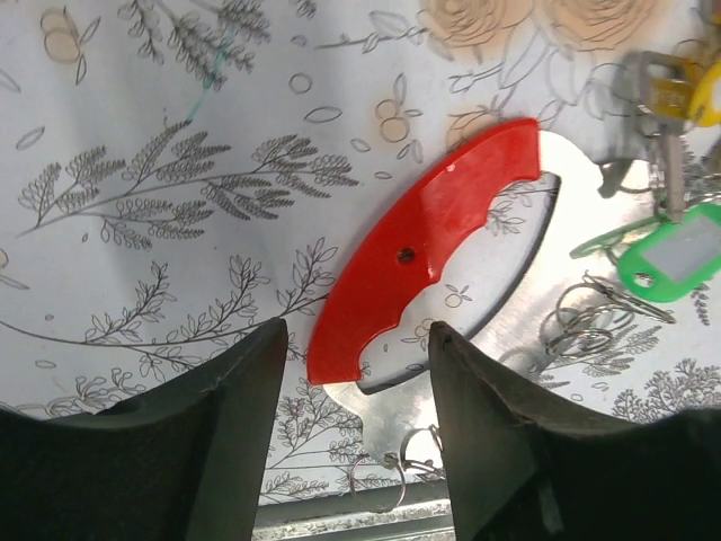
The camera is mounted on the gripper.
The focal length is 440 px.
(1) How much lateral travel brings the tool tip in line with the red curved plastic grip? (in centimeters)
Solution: right 1.8
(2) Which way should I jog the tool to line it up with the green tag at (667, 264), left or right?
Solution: right
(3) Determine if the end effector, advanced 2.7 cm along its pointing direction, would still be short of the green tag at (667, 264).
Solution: No.
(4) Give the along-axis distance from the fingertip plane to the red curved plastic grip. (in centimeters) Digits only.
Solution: 2.2
